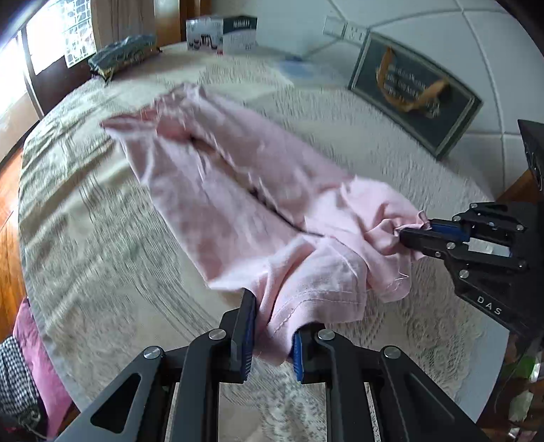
[INFO] the point at (x=213, y=282) camera depth (mm): 181
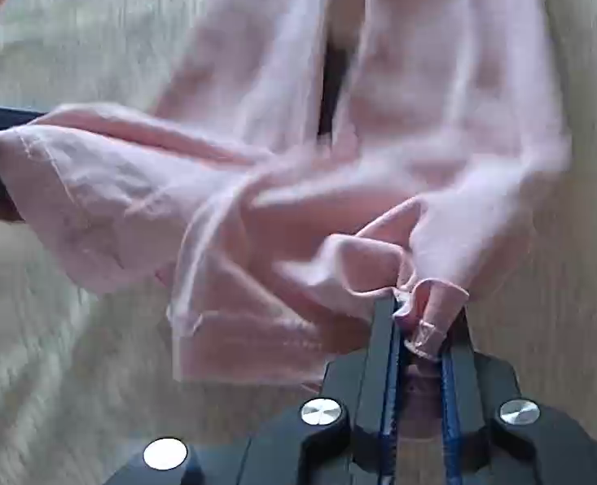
[INFO] the point at (x=55, y=482) camera depth (mm): 164
